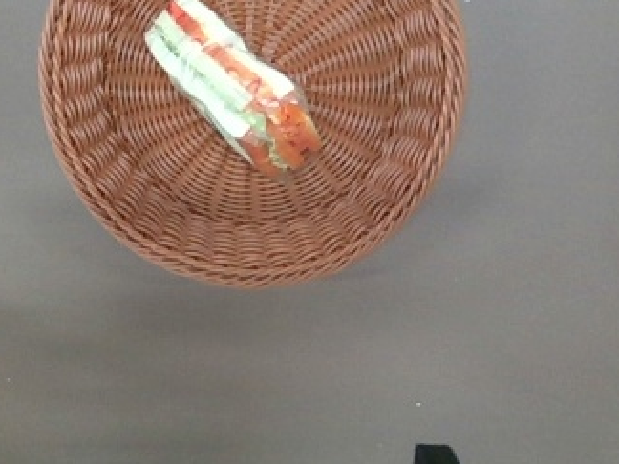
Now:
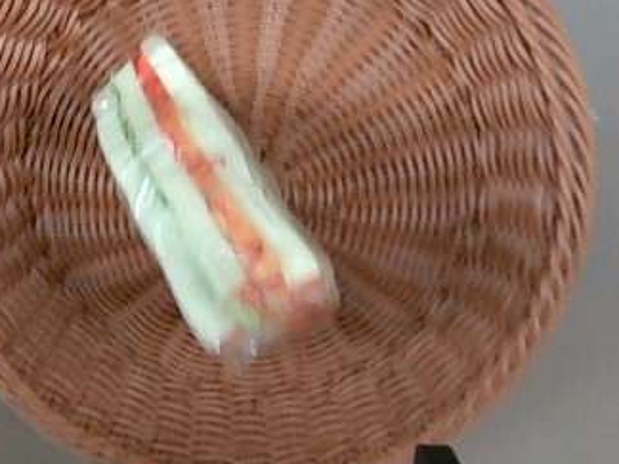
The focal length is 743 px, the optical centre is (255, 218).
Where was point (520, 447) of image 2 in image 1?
[464, 239]
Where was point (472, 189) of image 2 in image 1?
[396, 59]
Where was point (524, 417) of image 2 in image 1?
[463, 216]
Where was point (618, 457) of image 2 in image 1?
[533, 235]
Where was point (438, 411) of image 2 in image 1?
[393, 201]
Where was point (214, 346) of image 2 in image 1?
[241, 141]
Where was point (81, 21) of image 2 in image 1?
out of view
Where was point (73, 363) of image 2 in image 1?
[154, 214]
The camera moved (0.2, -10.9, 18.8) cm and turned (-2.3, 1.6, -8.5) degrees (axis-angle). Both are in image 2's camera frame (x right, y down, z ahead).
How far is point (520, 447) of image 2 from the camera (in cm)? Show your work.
In image 1: (464, 239)
Lens distortion: small
Without the rotation = (464, 239) rotated by (2.3, -1.6, 8.5) degrees = (438, 238)
Disparity in y = 238 - 447 = -209 px
Pixels from centre = 238 - 218 = 20 px
Depth = (focal length * move down - pixels from centre * move ahead) / disparity = (743 * (-10.9) - 20 * 18.8) / (-209) = (-8098.7 - 376) / (-209) = -8474.7 / (-209) = 40.5 cm
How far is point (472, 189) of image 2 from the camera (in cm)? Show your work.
In image 1: (396, 59)
Lens distortion: small
Without the rotation = (396, 59) rotated by (2.3, -1.6, 8.5) degrees = (400, 50)
Disparity in y = 50 - 189 = -139 px
Pixels from centre = 50 - 218 = -168 px
Depth = (focal length * move down - pixels from centre * move ahead) / disparity = (743 * (-10.9) - (-168) * 18.8) / (-139) = (-8098.7 - (-3158.4)) / (-139) = -4940.3 / (-139) = 35.5 cm
